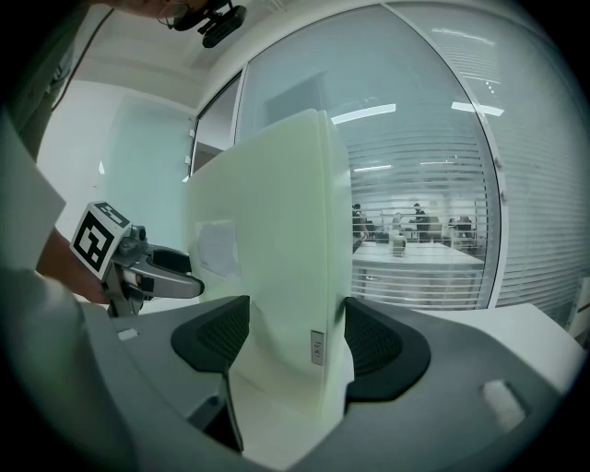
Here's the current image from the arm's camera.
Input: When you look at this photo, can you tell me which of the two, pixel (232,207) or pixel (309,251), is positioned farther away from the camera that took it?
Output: pixel (232,207)
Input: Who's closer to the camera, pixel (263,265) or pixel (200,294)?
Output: pixel (263,265)
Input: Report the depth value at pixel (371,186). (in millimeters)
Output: 369 millimeters
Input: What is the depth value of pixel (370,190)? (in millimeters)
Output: 373 millimeters
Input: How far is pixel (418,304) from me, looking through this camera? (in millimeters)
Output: 297 millimeters
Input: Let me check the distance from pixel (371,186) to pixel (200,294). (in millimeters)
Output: 458 millimeters
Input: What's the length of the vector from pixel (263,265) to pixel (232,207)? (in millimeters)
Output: 49 millimeters
